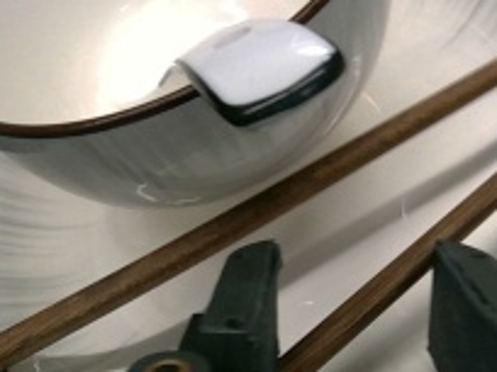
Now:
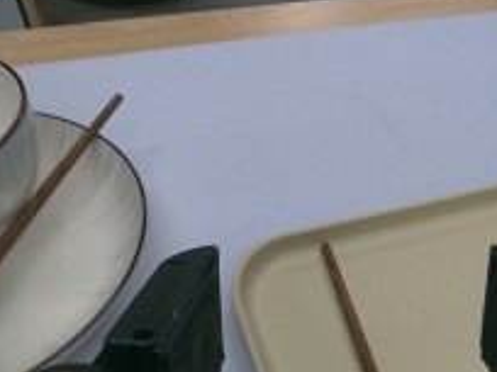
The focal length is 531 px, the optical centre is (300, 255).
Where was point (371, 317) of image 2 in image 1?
out of view
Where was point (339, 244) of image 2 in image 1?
out of view
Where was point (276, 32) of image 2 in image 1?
out of view
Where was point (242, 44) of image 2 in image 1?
out of view
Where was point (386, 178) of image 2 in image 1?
out of view
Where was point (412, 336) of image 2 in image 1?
out of view
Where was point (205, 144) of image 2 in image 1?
out of view
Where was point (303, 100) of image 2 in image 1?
out of view
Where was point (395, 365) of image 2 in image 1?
out of view
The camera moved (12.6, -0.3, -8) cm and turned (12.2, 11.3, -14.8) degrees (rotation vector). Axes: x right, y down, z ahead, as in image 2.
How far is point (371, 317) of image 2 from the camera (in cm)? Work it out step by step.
Match in image 1: out of view, so can't triangulate
Depth by eye ~ 24.6 cm
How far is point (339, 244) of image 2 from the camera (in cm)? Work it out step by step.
Match in image 1: out of view, so can't triangulate
Depth by eye ~ 27.2 cm
